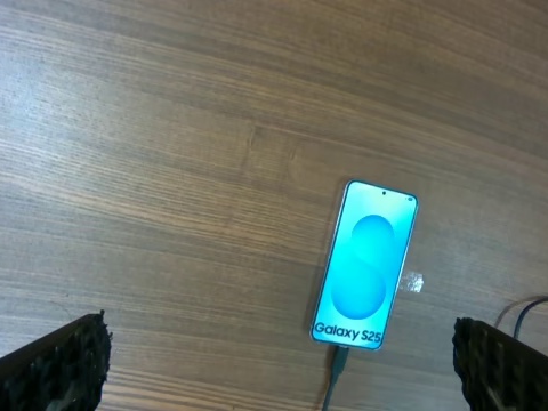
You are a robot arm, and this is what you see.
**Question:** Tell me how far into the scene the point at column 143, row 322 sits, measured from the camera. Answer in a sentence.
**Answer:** From where the picture was taken, the point at column 143, row 322 is about 30.6 centimeters away.

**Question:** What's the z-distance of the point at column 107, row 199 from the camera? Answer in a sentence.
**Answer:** In camera coordinates, the point at column 107, row 199 has a depth of 29.6 centimeters.

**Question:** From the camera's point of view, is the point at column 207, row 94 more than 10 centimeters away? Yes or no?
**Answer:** yes

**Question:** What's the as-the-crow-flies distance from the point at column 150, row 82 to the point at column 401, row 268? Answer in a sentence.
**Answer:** From the point at column 150, row 82 to the point at column 401, row 268 it is 26.6 centimeters.

